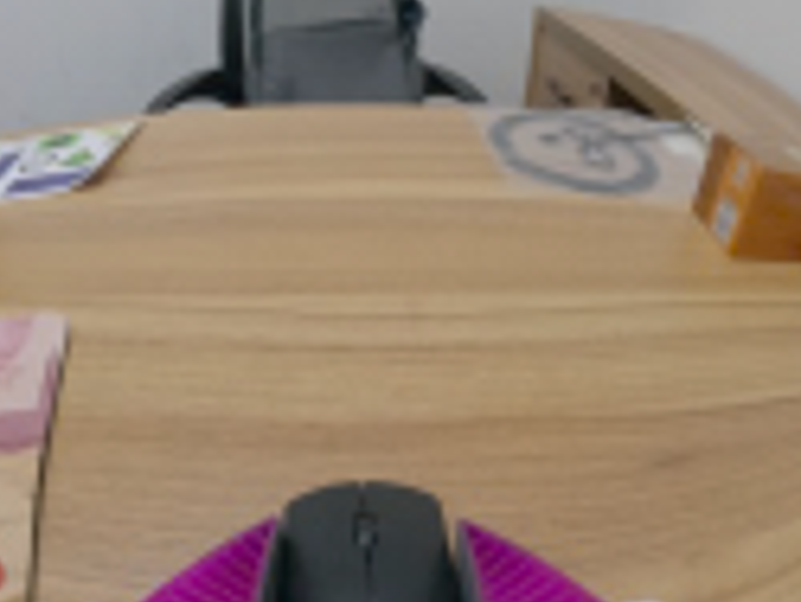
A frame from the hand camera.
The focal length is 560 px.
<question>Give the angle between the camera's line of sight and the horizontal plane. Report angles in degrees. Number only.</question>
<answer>40</answer>
